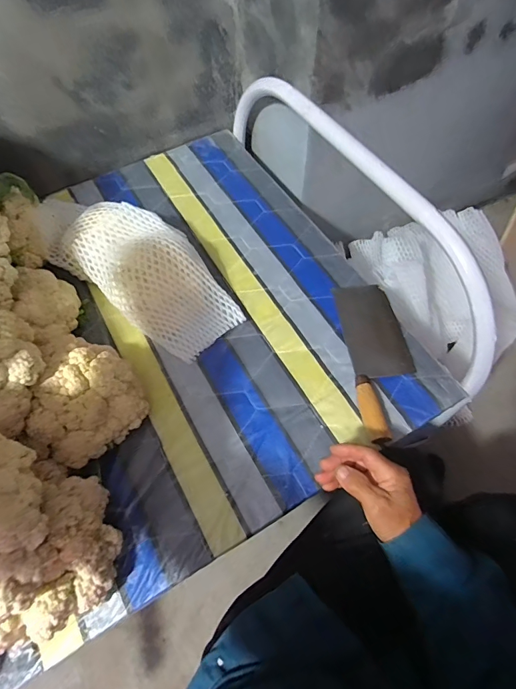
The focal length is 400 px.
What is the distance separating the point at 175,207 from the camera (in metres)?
0.85

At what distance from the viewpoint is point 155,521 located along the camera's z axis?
0.54 m

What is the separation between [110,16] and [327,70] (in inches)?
15.53

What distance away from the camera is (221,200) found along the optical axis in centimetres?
84.8

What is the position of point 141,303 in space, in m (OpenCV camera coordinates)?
(-0.186, -0.065, 0.632)

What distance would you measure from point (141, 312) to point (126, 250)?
10.9 cm

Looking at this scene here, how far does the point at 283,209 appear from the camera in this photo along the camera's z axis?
0.83 m

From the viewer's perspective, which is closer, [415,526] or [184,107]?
[415,526]

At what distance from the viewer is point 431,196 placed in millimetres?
1340

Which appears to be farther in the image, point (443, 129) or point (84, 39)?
point (443, 129)

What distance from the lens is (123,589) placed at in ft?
1.63

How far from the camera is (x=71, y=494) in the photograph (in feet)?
1.58

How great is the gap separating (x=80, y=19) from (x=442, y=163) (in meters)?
1.04

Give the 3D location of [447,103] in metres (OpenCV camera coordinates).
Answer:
(0.511, -0.651, 1.072)

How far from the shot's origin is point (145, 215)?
680mm

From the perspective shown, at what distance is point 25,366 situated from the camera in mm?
489

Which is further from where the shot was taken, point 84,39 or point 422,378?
point 84,39

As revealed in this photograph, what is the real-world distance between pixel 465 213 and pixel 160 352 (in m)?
0.92

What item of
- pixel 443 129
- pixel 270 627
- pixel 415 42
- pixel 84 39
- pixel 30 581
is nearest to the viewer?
pixel 30 581

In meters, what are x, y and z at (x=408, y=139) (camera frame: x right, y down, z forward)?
(0.453, -0.616, 1.197)

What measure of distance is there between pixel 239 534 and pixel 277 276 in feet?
1.46

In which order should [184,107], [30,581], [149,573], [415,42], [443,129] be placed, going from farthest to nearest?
[443,129]
[184,107]
[415,42]
[149,573]
[30,581]

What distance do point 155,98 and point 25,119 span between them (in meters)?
0.26
